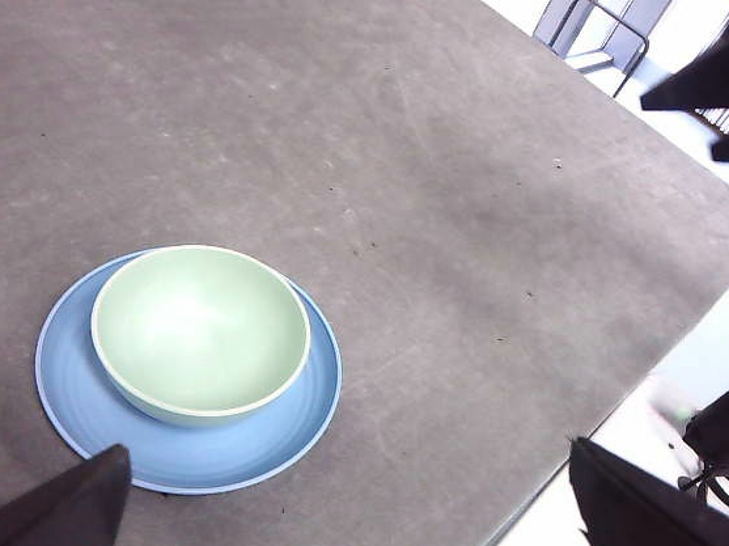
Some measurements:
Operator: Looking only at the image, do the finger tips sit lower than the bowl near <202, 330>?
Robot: Yes
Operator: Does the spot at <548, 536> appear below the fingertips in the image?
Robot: Yes
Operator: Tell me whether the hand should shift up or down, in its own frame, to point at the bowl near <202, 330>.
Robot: Down
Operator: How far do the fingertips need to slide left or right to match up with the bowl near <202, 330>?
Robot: Left: 116 millimetres
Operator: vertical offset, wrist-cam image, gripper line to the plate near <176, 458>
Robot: Down: 147 millimetres
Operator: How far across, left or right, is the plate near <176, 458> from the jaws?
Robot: Left: 113 millimetres
